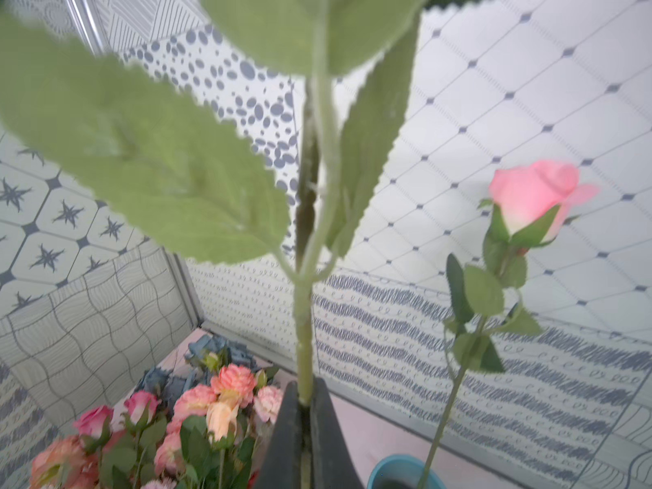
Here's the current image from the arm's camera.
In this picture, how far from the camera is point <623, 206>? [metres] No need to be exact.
It's 0.27 m away.
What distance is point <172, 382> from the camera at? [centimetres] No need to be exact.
Estimated at 51 cm.
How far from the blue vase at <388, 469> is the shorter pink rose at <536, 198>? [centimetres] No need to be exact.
Around 25 cm.
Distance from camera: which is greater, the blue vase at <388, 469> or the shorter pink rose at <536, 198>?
The blue vase is the farther one.
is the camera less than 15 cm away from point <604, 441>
no
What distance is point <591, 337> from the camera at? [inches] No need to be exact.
It's about 13 in away.
